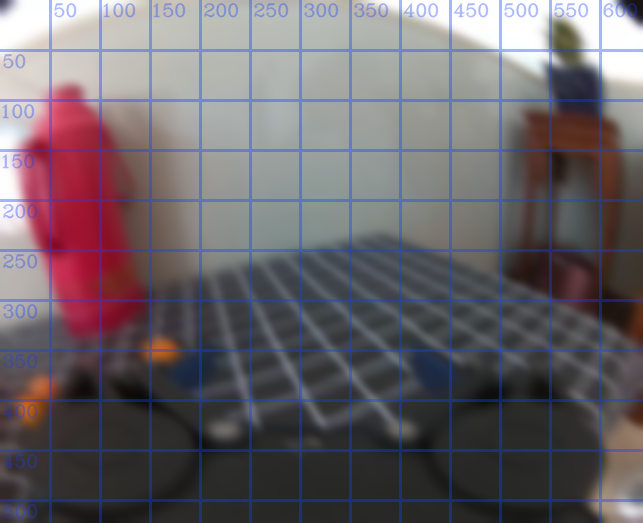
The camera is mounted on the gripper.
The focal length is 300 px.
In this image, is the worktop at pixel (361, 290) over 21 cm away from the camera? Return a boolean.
True
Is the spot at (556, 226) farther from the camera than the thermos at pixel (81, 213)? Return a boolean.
True
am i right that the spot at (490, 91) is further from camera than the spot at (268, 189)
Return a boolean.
True
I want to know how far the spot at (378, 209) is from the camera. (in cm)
62.3 cm.
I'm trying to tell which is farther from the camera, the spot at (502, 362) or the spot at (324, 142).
The spot at (324, 142).
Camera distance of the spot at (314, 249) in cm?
57.3 cm.
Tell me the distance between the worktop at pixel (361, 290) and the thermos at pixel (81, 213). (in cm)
38.7 cm.
